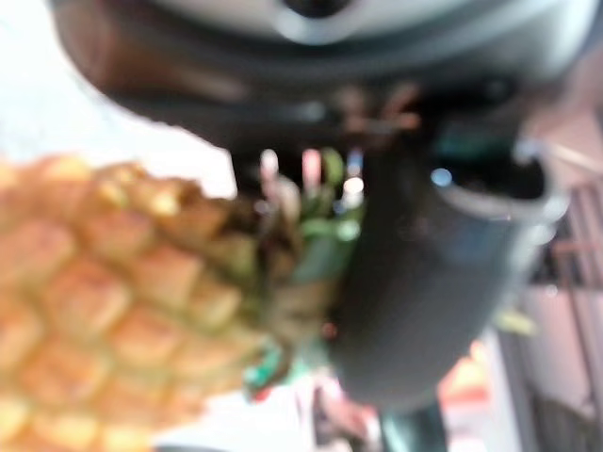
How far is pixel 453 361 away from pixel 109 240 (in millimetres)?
116

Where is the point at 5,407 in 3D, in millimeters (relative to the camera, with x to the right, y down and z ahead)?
(-87, 48, 77)

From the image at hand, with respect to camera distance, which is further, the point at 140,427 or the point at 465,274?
the point at 140,427

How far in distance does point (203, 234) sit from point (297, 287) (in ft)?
0.122

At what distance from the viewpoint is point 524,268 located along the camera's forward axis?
0.073 meters

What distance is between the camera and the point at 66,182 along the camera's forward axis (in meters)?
0.093

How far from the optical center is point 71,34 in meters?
0.042

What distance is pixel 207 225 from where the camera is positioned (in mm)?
101

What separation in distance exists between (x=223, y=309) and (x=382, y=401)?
57mm

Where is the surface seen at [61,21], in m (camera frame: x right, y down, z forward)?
(-0.038, -0.032, 0.042)

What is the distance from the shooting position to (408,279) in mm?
69

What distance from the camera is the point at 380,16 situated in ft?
0.170

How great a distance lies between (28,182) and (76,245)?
27 mm

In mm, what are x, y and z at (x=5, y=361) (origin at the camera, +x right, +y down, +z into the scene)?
(-84, 34, 76)

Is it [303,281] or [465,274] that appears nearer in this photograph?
[465,274]

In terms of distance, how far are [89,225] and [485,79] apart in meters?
0.116

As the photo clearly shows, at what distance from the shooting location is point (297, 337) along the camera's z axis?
0.345ft

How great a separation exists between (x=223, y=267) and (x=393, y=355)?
0.064 meters

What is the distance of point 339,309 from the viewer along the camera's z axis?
9.1cm

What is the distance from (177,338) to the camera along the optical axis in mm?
88
